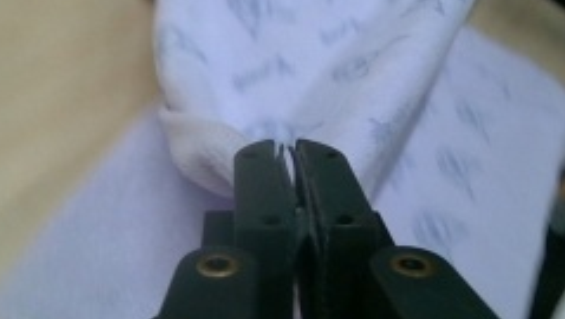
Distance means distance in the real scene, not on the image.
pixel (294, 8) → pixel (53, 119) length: 12.5 centimeters
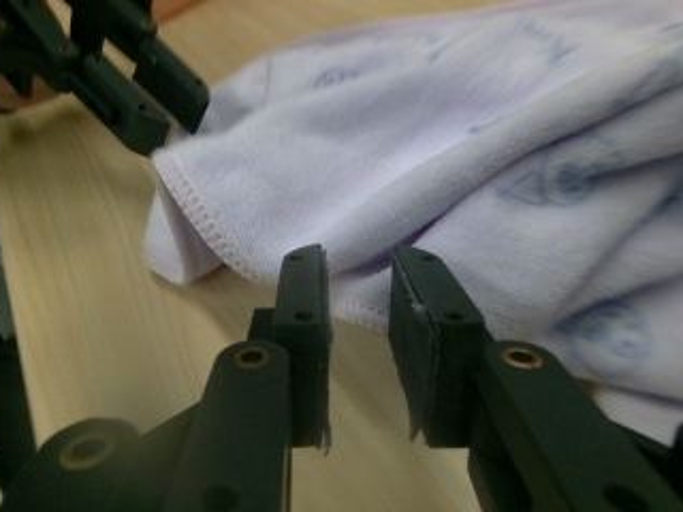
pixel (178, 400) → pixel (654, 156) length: 16.1 centimeters
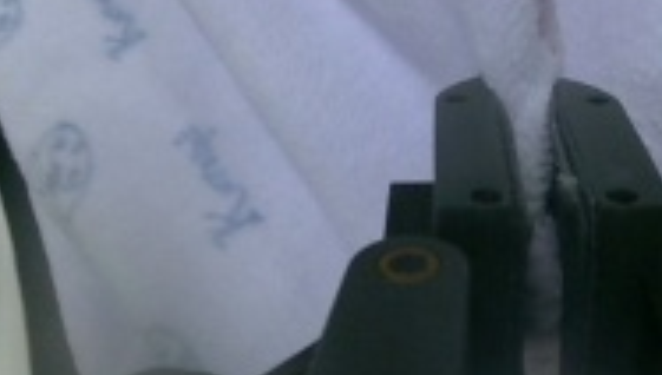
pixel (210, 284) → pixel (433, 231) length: 7.6 centimeters
